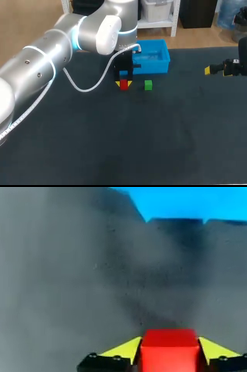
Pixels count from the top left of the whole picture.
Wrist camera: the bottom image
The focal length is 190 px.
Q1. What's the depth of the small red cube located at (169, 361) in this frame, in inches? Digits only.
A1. 3.4

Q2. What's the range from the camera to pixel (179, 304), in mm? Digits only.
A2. 116

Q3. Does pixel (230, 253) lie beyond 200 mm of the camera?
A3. no

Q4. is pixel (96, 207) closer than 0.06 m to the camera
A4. no

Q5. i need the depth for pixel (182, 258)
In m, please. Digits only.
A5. 0.115

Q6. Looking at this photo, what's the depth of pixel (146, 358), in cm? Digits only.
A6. 9.0

